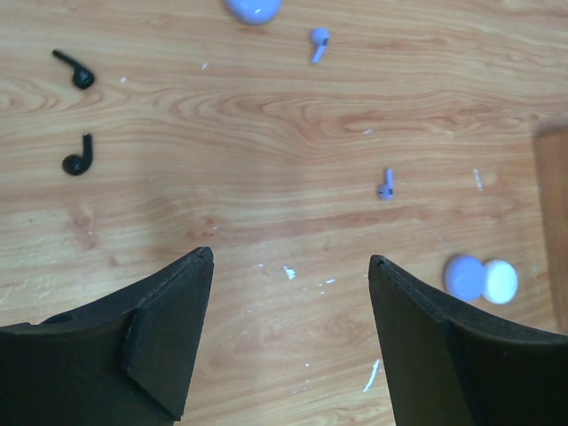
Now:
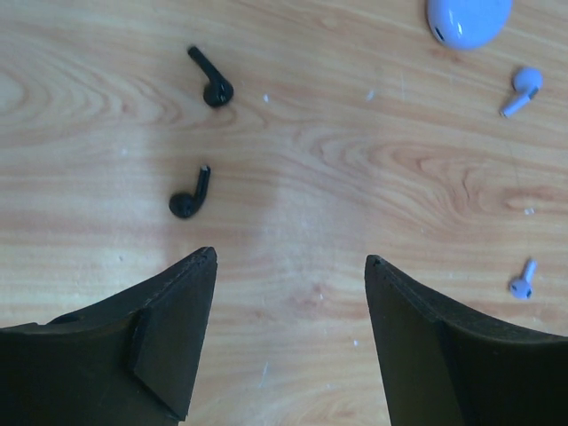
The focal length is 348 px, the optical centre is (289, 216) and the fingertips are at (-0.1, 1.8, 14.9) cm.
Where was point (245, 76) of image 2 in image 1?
[102, 67]
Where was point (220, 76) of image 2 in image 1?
[83, 67]
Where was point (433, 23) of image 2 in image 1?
[233, 11]
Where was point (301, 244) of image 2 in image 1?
[184, 185]
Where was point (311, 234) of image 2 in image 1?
[191, 176]
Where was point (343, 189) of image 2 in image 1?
[206, 136]
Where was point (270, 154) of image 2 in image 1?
[137, 119]
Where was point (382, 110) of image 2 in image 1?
[217, 75]
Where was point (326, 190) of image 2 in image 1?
[191, 139]
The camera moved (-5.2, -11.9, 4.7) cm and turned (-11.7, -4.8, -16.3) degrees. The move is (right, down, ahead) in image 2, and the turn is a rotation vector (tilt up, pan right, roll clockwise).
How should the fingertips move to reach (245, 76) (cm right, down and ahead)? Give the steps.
Same point in image 1: (102, 67)
Lens distortion: small
Corrected for the turn = (102, 67) rotated by (11.7, 4.8, 16.3) degrees = (179, -67)
Shift in y = -67 - 76 = -143 px
Pixels from centre = -67 - 216 = -283 px
Depth = (focal length * move down - pixels from centre * move ahead) / shift = (348 * (-11.9) - (-283) * 4.7) / (-143) = (-4141.2 - (-1330.1)) / (-143) = -2811.1 / (-143) = 19.7 cm
Right of the camera = (x - centre x) * depth / focal length = (245 - 289) * 19.7 / 348 = -2.5 cm
Down from the camera = (y - centre y) * depth / focal length = (76 - 216) * 19.7 / 348 = -7.9 cm
Offset = (right, down, depth) - fingertips = (-2.5, -7.9, 19.7) - (-0.1, 1.8, 14.9) = (-2.4, -9.7, 4.8) cm
Between the fingers? no
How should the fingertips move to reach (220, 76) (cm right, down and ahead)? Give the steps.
Same point in image 1: (83, 67)
Lens distortion: small
Corrected for the turn = (83, 67) rotated by (11.7, 4.8, 16.3) degrees = (160, -72)
Shift in y = -72 - 76 = -148 px
Pixels from centre = -72 - 216 = -288 px
Depth = (focal length * move down - pixels from centre * move ahead) / shift = (348 * (-11.9) - (-288) * 4.7) / (-148) = (-4141.2 - (-1353.6)) / (-148) = -2787.6 / (-148) = 18.8 cm
Right of the camera = (x - centre x) * depth / focal length = (220 - 289) * 18.8 / 348 = -3.7 cm
Down from the camera = (y - centre y) * depth / focal length = (76 - 216) * 18.8 / 348 = -7.6 cm
Offset = (right, down, depth) - fingertips = (-3.7, -7.6, 18.8) - (-0.1, 1.8, 14.9) = (-3.6, -9.4, 3.9) cm
Between the fingers? no
